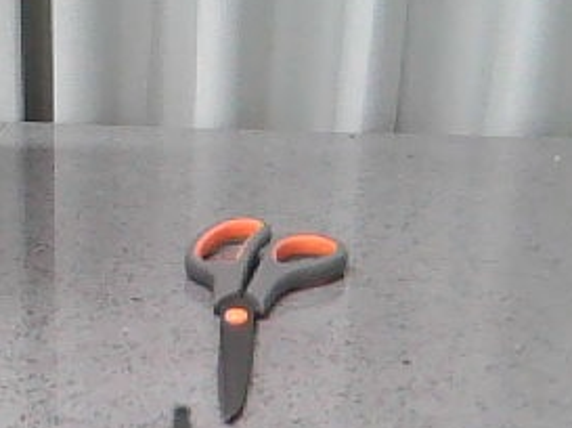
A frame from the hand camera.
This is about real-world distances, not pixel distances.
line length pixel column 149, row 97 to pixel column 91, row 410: 46.9 cm
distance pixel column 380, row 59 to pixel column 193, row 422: 49.1 cm
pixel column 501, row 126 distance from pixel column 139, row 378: 51.2 cm
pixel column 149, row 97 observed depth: 80.6 cm
